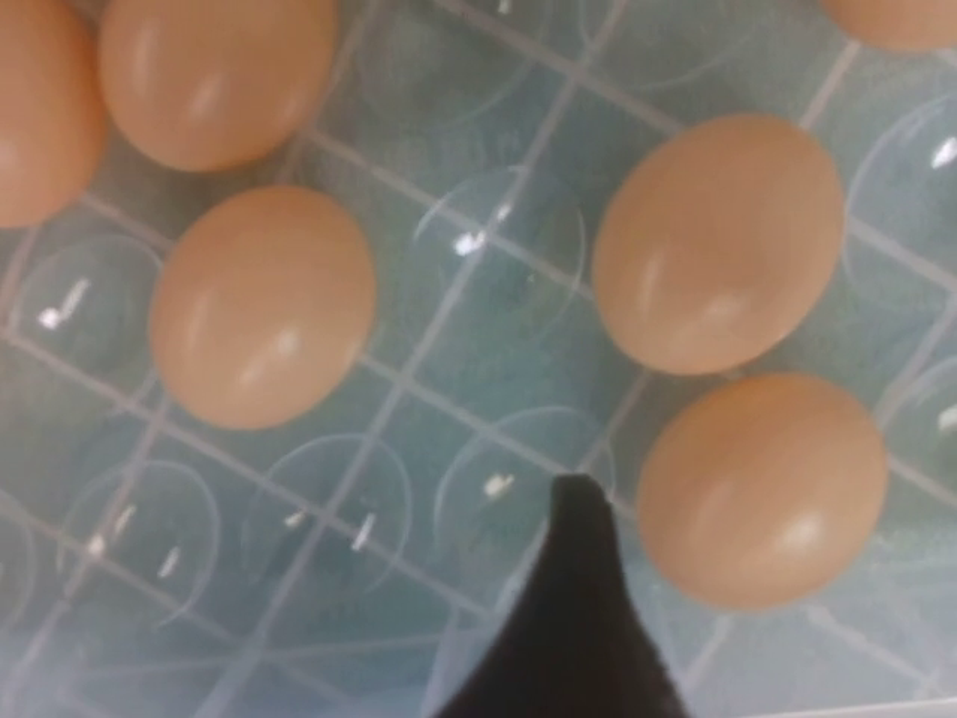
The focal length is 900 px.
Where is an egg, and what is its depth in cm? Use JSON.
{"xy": [761, 486], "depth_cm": 16.7}
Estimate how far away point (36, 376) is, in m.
0.22
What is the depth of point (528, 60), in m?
0.20
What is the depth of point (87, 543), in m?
0.23
